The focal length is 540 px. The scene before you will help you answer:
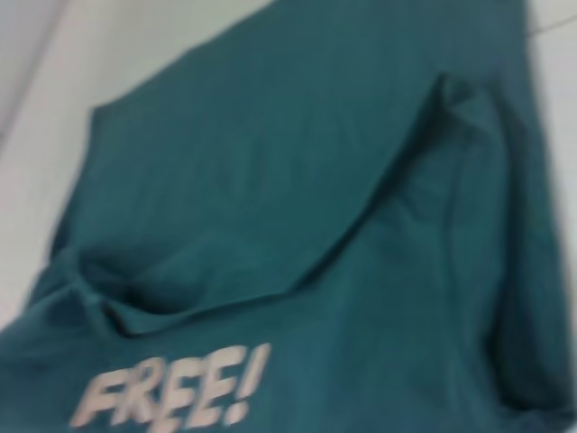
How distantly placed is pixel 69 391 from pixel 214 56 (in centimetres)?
36.3

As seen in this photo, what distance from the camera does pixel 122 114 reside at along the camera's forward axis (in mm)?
680

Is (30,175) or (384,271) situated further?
(30,175)

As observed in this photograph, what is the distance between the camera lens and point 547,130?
0.302 meters

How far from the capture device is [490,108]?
1.081ft

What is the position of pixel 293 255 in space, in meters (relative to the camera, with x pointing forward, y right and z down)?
(0.377, 0.000, 0.026)

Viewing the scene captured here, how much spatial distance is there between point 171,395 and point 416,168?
23.1 centimetres

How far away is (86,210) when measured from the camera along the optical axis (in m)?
0.617

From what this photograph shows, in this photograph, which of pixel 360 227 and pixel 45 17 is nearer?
pixel 360 227

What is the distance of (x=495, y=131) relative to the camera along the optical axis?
32.0 centimetres

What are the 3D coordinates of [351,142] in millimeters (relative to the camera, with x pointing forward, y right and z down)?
(395, 41, -55)

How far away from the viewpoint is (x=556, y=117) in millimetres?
302

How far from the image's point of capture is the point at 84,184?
2.136ft

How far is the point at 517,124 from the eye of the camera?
315mm

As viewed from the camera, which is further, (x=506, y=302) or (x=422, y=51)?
(x=422, y=51)

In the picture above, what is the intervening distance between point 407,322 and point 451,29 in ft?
0.701

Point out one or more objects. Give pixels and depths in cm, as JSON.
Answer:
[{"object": "lettering", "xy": [172, 397], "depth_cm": 38.6}]

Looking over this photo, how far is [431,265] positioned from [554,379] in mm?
86
